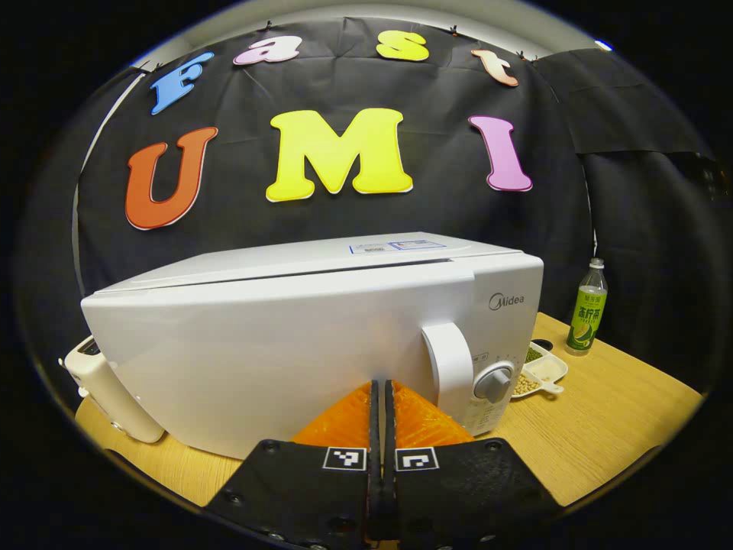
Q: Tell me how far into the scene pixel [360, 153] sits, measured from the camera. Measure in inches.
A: About 20.7 inches from the camera.
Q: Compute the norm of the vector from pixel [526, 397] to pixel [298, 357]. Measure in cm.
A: Estimated: 32.6 centimeters.
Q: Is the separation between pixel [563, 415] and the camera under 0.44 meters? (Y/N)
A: Y
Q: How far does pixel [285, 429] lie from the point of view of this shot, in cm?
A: Looks like 14.3 centimeters.
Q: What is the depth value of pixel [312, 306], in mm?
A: 120 millimeters from the camera.
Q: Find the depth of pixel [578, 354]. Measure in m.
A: 0.297 meters.
